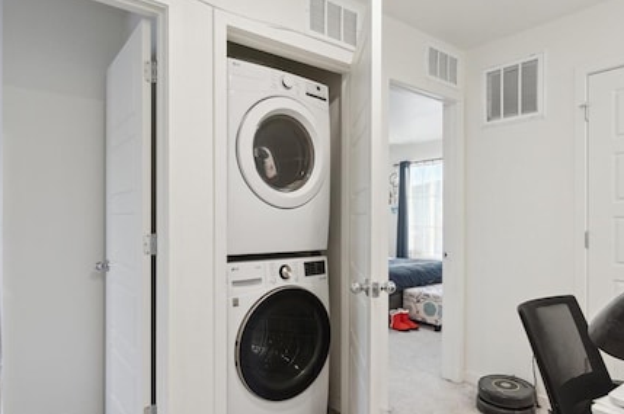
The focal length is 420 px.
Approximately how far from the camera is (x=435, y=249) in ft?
22.3

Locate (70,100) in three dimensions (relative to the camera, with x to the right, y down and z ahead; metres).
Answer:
(-1.35, -0.59, 2.33)

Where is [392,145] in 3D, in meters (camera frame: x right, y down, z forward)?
(1.39, -1.05, 7.34)

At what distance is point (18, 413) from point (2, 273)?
0.74 m

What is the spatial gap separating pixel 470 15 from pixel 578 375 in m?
2.10

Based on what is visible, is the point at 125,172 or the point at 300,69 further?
the point at 300,69

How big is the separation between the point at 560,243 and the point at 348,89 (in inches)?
63.2

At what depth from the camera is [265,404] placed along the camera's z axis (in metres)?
2.02

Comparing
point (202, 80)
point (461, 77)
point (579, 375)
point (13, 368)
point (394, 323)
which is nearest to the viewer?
point (579, 375)

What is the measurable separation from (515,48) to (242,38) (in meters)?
1.90

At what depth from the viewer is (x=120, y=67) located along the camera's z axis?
6.84 ft

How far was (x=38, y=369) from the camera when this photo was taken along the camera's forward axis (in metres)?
2.19

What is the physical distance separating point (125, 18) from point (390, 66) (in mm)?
1594

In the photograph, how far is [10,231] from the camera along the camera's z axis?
2185 millimetres

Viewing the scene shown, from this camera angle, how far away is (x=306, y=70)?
2.61m

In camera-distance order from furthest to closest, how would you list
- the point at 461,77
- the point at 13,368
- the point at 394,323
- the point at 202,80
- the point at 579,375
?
1. the point at 394,323
2. the point at 461,77
3. the point at 13,368
4. the point at 202,80
5. the point at 579,375

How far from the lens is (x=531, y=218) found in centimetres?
272

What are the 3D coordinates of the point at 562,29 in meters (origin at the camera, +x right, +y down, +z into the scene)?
(1.52, -1.08, 2.61)

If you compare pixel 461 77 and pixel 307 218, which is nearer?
pixel 307 218

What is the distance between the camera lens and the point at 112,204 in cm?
222

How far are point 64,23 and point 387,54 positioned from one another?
1.85m

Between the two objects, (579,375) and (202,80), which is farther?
(202,80)

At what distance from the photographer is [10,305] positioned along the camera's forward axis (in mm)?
2151
